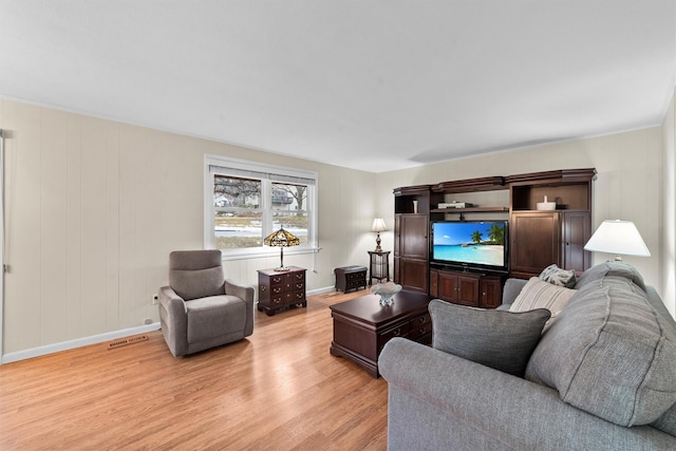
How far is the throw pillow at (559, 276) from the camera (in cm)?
219.5
